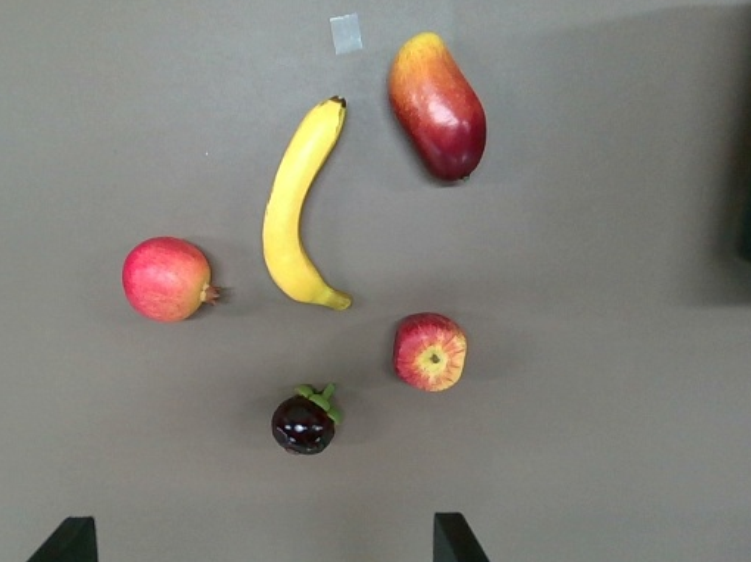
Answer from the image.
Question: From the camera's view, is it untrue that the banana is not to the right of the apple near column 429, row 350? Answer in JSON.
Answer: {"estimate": "no"}

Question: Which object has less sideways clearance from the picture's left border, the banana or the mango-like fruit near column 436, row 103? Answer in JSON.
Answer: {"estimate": "the banana"}

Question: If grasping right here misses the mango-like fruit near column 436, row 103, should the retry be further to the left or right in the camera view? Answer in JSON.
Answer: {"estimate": "right"}

